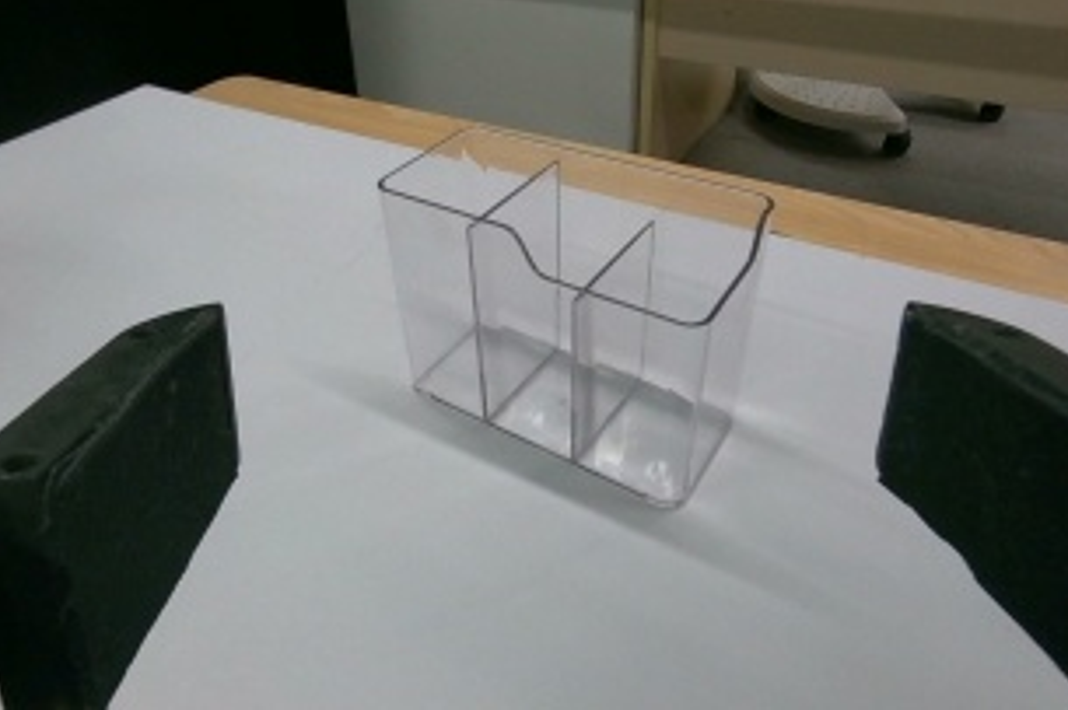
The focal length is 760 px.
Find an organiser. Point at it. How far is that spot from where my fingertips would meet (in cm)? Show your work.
Where the fingertips would meet: pixel (548, 333), depth ≈ 11.2 cm
Organiser: pixel (579, 253), depth ≈ 30.5 cm
Forward = object depth − fingertip depth = 30.5 − 11.2 = 19.3 cm
Right of the fingertips ≈ 2.7 cm
Down from the fingertips ≈ -2.1 cm
Straight-line distance = √(forward² + right² + down²) = √(19.3² + 2.7² + (-2.1)²) = 19.6 cm
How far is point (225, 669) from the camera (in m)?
0.233
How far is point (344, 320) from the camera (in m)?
0.377
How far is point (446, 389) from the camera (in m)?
0.316
